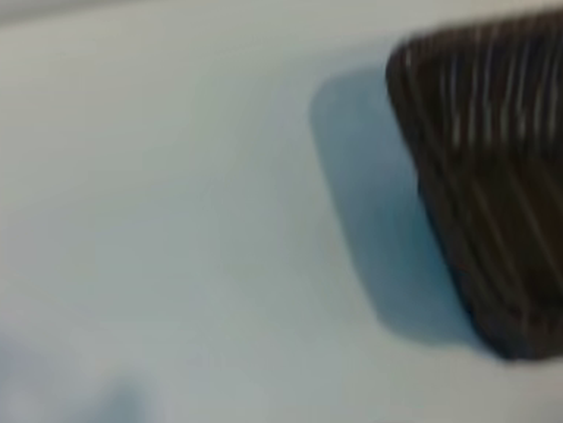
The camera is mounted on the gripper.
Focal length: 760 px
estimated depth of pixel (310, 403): 41cm
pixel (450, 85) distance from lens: 46cm
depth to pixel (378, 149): 49cm
